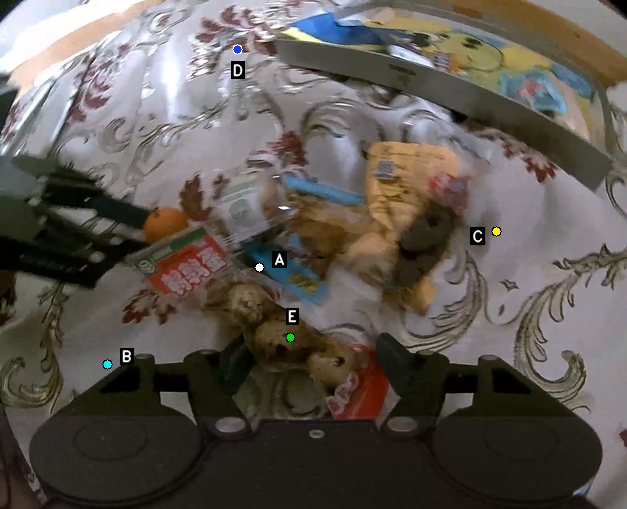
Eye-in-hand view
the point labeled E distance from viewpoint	13 cm
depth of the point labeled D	26 cm
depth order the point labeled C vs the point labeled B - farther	the point labeled C
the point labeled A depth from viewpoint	19 cm
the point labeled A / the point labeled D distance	28 cm
